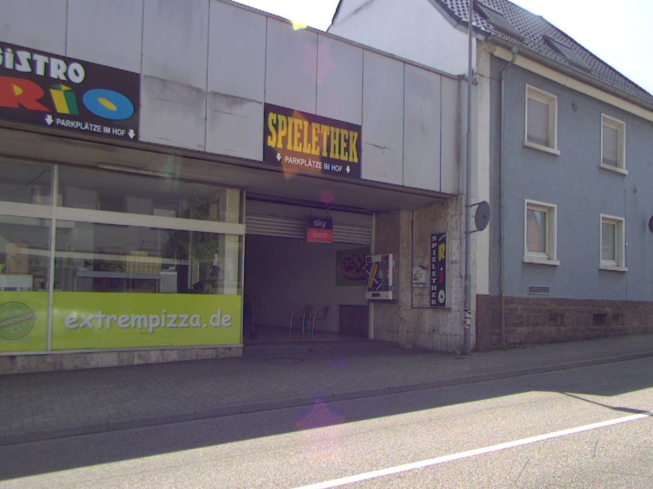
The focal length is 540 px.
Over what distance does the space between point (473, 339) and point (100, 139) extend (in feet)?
27.1

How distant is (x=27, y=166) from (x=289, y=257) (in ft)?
31.4

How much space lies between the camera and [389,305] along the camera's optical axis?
12.7 m

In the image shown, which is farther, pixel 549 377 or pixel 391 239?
pixel 391 239

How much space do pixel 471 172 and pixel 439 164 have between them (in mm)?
871

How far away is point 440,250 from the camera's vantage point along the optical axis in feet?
38.9

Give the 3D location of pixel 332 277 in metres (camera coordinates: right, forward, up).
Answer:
(0.17, 15.89, -0.95)

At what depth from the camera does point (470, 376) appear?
9027mm

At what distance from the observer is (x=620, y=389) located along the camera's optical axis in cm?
765

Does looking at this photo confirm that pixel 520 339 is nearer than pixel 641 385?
No

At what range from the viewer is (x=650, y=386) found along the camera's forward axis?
790 cm

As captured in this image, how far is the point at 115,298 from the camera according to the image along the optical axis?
30.3 feet

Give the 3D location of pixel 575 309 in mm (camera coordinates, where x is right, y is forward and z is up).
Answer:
(6518, 14079, -1631)

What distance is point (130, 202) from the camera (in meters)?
13.0

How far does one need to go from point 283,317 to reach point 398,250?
6540 mm

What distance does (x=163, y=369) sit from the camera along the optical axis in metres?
8.69

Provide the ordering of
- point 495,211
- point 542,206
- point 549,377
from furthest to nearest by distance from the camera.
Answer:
point 542,206 > point 495,211 > point 549,377

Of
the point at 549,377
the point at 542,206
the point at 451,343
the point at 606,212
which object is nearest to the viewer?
the point at 549,377

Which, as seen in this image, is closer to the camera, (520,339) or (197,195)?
(197,195)

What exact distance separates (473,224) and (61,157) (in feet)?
26.0

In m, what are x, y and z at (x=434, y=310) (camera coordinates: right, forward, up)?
(2.44, 12.11, -1.44)

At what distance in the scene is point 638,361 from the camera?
10529 millimetres

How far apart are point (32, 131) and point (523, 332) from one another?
35.6 ft
